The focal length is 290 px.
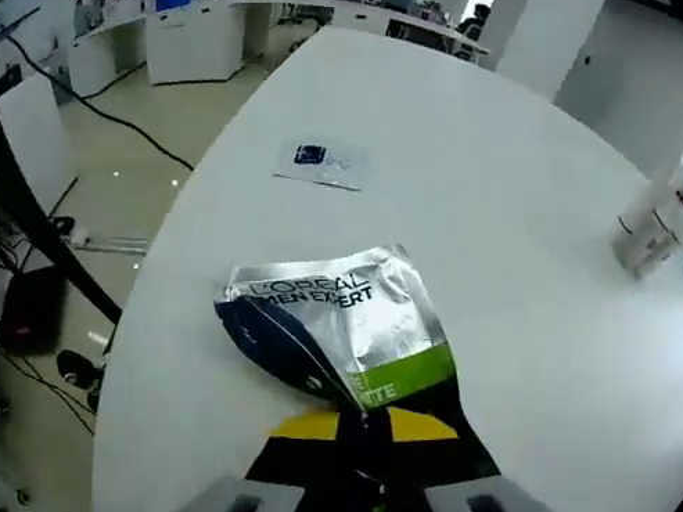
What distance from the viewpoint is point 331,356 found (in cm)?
10.8

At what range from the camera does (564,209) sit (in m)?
0.261

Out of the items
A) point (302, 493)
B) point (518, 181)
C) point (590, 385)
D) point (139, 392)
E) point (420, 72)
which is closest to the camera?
point (302, 493)

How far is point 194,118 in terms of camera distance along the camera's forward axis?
1575mm

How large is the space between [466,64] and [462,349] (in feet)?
2.961

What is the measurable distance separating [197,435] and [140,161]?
168.1 cm

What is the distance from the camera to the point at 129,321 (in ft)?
0.392

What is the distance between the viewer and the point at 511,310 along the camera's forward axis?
162 mm

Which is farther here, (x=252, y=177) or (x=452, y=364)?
(x=252, y=177)

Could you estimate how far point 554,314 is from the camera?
16.7cm

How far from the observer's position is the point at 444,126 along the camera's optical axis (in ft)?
1.013

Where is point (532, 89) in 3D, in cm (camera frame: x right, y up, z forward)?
(171.6, 159.3, 194.9)

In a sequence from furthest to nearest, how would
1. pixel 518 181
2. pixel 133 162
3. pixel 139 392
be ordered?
pixel 133 162 > pixel 518 181 > pixel 139 392

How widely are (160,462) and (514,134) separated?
519 millimetres

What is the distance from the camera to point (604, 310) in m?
0.180

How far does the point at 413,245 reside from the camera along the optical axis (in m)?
0.180

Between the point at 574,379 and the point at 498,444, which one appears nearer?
the point at 498,444

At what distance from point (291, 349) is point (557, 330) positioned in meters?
0.179

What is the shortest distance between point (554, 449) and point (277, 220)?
219mm

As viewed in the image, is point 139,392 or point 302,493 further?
point 139,392

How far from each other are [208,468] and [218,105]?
2.134 meters

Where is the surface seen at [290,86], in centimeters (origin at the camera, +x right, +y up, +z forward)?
(-6.4, 20.6, 30.9)

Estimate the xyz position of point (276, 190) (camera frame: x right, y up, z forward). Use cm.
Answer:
(-4.4, 4.4, 19.1)
